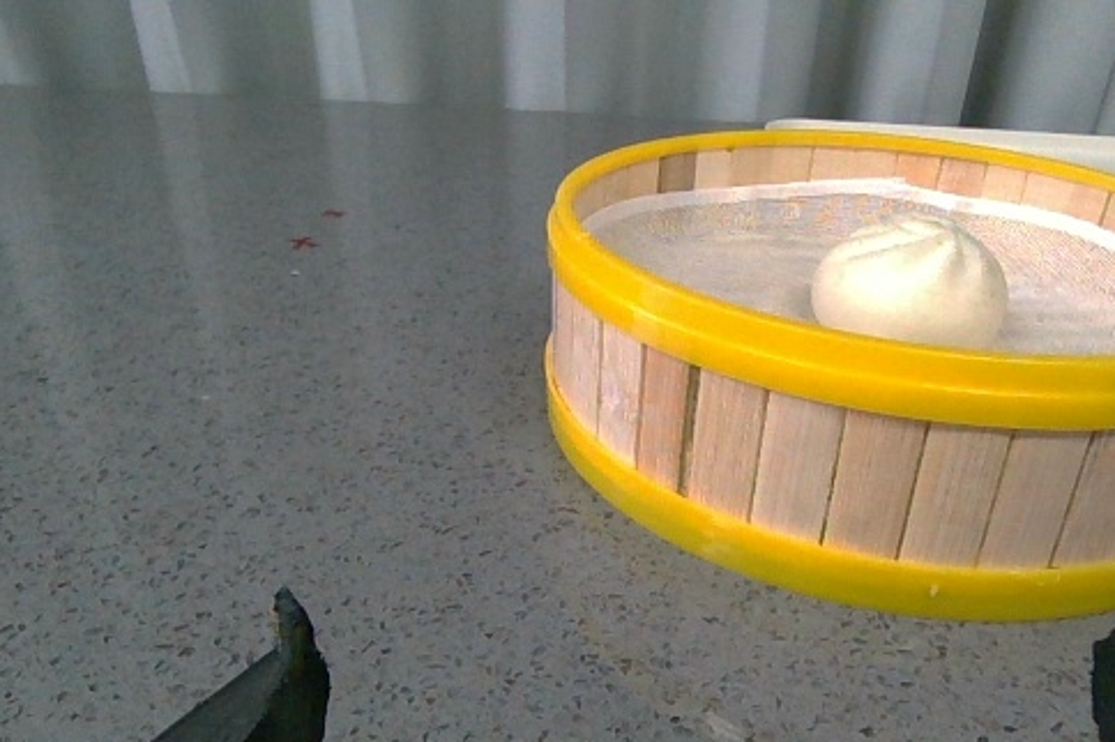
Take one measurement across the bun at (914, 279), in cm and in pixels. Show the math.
True span ≈ 5.5 cm
Opposite edges: (817, 271), (1005, 288)
Apparent span = √((1005 − 817)² + (288 − 271)²) = 189 px
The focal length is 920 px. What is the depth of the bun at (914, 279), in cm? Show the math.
Distance from the camera = focal length × true span ÷ apparent span = 920 × 5.5 ÷ 189 = 26.8 cm
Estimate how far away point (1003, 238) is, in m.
0.358
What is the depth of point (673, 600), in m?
0.221
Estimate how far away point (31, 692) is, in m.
0.186
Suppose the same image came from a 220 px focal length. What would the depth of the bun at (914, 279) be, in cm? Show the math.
Distance from the camera = focal length × true span ÷ apparent span = 220 × 5.5 ÷ 189 = 6.4 cm
